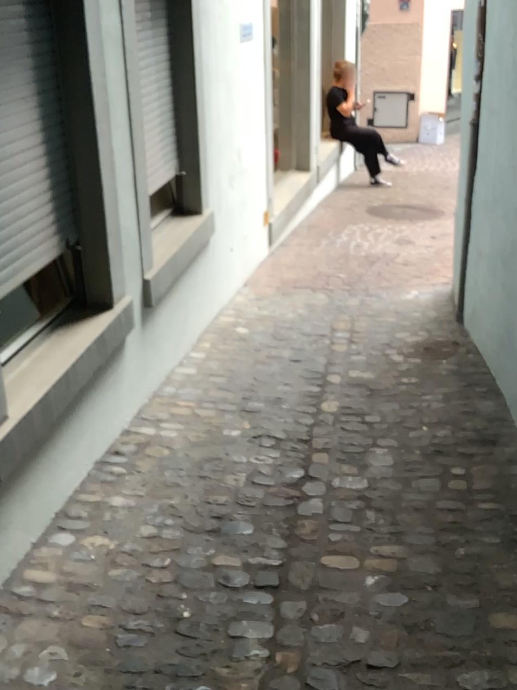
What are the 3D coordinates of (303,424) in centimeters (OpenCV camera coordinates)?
(19, 34, 370)

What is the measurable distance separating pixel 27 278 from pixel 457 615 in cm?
193

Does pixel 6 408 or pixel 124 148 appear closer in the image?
pixel 6 408

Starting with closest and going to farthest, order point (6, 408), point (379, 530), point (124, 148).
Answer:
point (6, 408) → point (379, 530) → point (124, 148)

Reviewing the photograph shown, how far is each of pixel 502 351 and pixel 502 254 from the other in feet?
1.46

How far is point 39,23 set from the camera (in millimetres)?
2895

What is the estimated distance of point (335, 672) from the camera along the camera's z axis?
226 cm

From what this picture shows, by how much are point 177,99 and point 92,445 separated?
196 centimetres

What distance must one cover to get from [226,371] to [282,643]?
202cm

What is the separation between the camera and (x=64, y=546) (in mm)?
2809

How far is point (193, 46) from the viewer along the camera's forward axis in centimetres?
440

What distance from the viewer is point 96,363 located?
10.9ft

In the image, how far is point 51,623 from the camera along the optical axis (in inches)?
96.5

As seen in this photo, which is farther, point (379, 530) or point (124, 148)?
point (124, 148)

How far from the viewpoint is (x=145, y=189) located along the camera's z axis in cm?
375

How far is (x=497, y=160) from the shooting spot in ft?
13.0

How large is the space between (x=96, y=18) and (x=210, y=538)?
6.20 feet

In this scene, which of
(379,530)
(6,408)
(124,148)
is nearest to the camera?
(6,408)

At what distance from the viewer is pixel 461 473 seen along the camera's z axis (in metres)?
3.24

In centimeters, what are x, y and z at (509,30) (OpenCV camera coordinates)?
(107, -133, 362)

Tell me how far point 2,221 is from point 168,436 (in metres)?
1.24

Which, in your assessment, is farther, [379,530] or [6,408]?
[379,530]

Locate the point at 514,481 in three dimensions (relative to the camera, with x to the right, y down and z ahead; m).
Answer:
(0.93, 0.50, 3.17)
